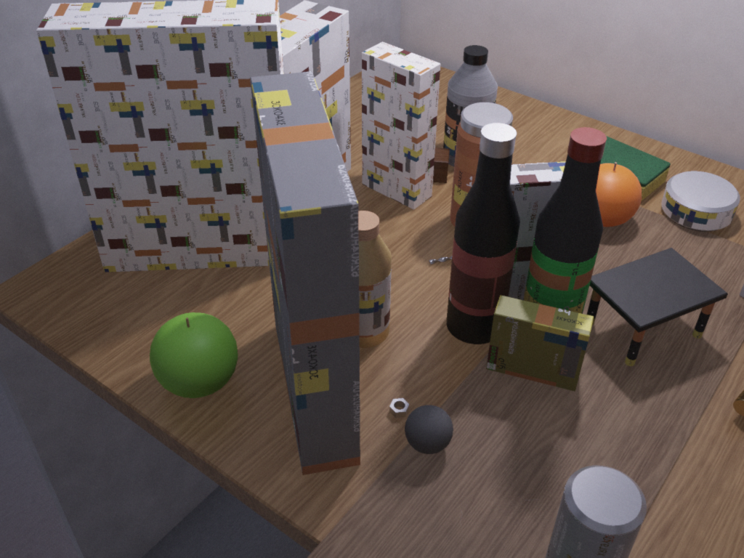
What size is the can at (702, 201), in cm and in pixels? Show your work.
Actual size: about 8.3 cm
Edges: (664, 190), (735, 212)
Apparent size = sqrt((735 - 664)^2 + (212 - 190)^2) = 74 px
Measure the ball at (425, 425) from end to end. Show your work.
Actual size: about 4.2 cm
Edges: (411, 412), (446, 446)
Apparent size = sqrt((446 - 411)^2 + (446 - 412)^2) = 49 px
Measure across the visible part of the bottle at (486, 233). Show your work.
Actual size: about 5.8 cm
Edges: (455, 228), (517, 238)
Apparent size = sqrt((517 - 455)^2 + (238 - 228)^2) = 63 px
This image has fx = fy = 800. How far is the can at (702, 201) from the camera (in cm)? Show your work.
Depth = focal length * actual size / apparent size = 800 * 8.3 / 74 = 89.7 cm
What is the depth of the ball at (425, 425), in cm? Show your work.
Depth = focal length * actual size / apparent size = 800 * 4.2 / 49 = 68.6 cm
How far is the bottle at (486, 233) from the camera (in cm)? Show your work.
Depth = focal length * actual size / apparent size = 800 * 5.8 / 63 = 73.7 cm
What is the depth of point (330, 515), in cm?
67.1
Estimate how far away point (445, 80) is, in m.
1.253
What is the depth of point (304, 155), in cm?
56.5
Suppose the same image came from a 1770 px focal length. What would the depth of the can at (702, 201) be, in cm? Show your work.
Depth = focal length * actual size / apparent size = 1770 * 8.3 / 74 = 198.5 cm
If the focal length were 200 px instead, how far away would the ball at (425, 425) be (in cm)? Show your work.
Depth = focal length * actual size / apparent size = 200 * 4.2 / 49 = 17.1 cm
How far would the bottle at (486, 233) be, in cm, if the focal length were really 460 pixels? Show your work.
Depth = focal length * actual size / apparent size = 460 * 5.8 / 63 = 42.3 cm
